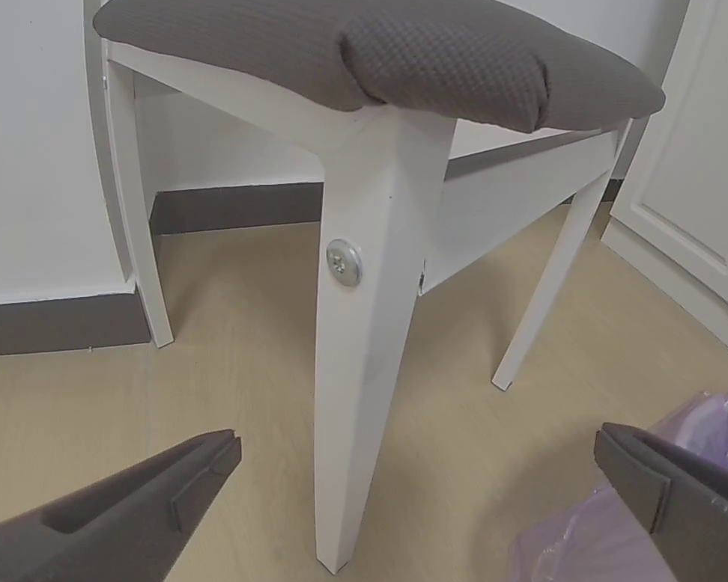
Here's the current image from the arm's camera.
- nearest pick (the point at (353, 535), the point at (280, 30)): point at (280, 30)
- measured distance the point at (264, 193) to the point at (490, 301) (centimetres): 48
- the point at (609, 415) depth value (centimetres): 50
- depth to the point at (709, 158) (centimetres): 60
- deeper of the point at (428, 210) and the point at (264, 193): point at (264, 193)
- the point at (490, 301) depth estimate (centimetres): 69
